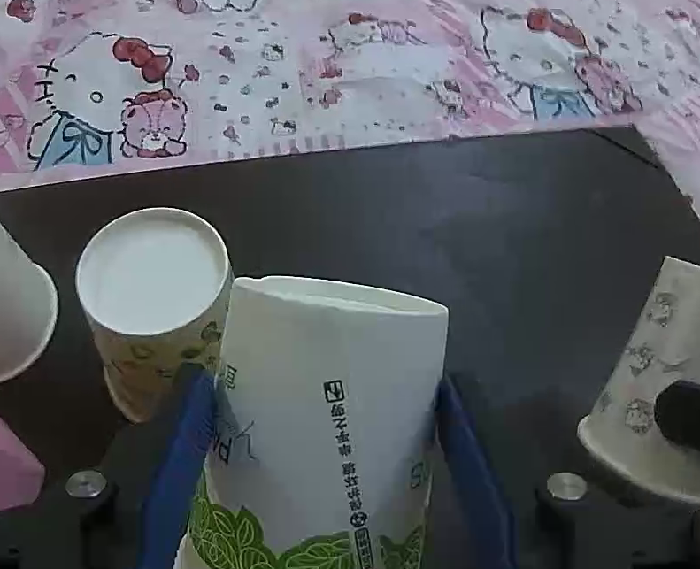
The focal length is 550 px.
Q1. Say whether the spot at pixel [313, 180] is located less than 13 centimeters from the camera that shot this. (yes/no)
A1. no

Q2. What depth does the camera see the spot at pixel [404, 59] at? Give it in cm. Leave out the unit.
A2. 36.2

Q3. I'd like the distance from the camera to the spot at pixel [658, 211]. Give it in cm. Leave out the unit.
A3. 30.0

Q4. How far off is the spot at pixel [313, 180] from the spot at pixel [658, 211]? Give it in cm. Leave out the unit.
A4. 21.4

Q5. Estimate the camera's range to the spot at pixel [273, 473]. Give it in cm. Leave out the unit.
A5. 10.4

